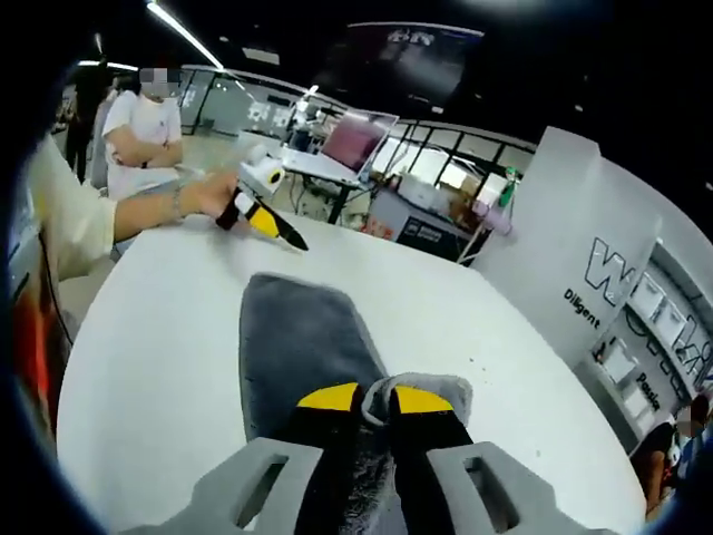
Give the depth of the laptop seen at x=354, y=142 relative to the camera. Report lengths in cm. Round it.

69 centimetres

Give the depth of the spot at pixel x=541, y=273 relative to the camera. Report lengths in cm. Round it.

204 centimetres

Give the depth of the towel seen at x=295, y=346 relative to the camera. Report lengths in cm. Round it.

25 centimetres

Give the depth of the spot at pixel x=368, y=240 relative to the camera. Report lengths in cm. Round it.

68 centimetres

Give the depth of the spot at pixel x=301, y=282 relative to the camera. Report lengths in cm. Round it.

36 centimetres

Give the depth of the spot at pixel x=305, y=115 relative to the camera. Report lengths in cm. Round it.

430 centimetres

